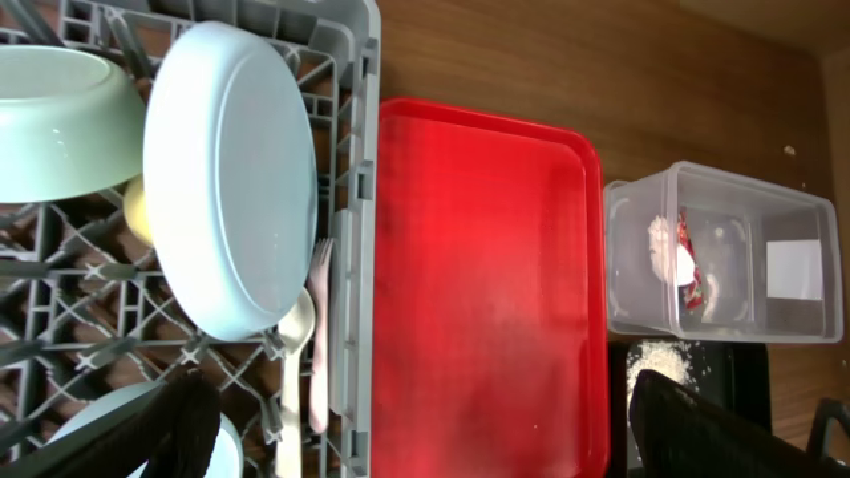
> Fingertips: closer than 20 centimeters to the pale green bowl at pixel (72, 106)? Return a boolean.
false
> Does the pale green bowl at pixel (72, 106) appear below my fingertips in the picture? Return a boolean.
false
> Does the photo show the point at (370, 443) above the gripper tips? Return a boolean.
false
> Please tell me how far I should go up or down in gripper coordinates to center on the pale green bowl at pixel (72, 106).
up 3.7 centimeters
